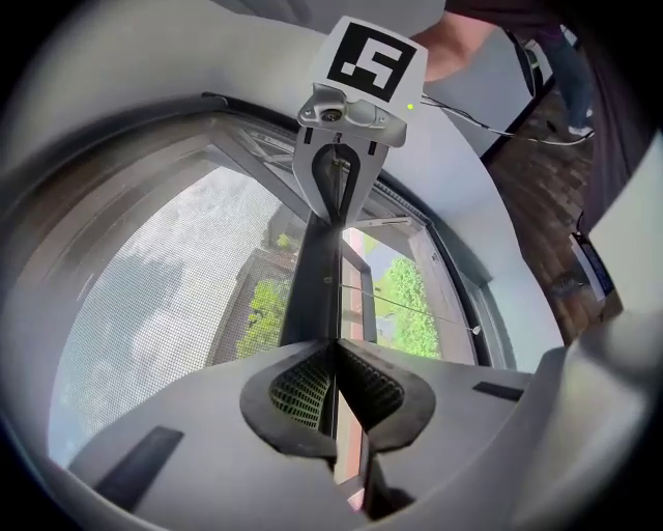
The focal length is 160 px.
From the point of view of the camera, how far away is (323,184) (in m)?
0.15

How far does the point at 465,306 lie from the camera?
1.064 ft

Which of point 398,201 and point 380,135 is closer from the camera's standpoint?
point 380,135

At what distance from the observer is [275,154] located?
36.9cm

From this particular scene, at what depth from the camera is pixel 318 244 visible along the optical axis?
0.15 metres

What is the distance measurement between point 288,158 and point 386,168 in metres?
0.29

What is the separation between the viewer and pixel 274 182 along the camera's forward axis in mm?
425

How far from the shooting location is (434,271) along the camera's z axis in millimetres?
463

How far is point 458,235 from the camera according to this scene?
569 millimetres

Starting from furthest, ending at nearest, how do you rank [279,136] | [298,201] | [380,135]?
[298,201] > [279,136] > [380,135]

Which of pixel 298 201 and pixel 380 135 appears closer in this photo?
pixel 380 135

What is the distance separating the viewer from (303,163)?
5.26 inches

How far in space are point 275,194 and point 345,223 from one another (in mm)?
372

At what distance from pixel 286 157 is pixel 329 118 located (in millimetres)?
344

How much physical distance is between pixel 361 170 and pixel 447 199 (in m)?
0.52

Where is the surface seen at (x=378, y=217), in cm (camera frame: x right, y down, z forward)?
(17.6, -17.1, 55.5)

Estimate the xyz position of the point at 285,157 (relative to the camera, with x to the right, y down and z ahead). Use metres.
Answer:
(-0.126, -0.294, 0.376)
